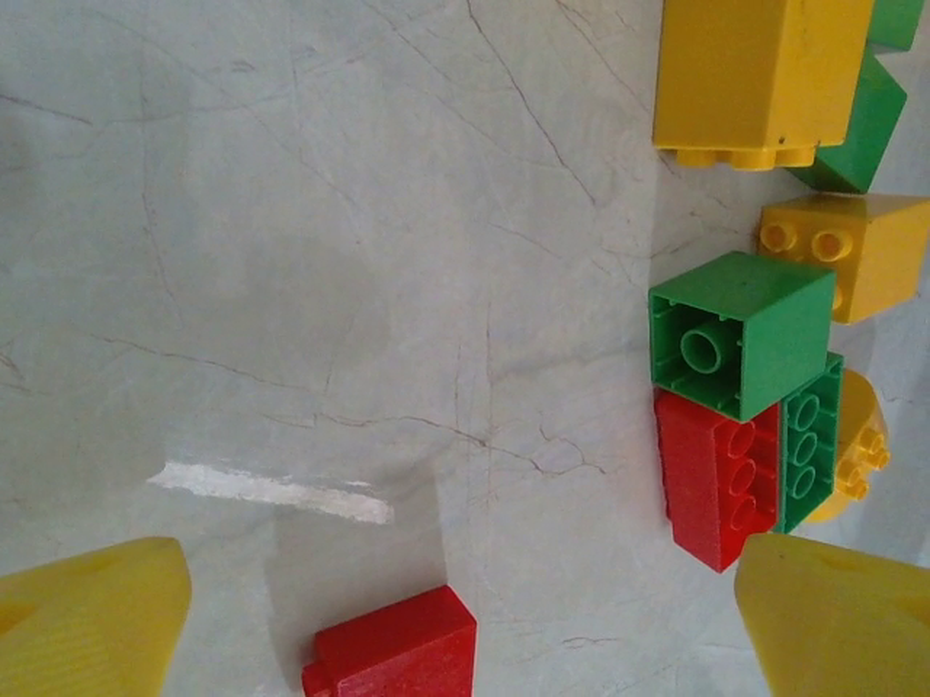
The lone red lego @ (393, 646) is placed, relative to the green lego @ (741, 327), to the left in this shot.
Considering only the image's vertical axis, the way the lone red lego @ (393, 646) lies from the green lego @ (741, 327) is down.
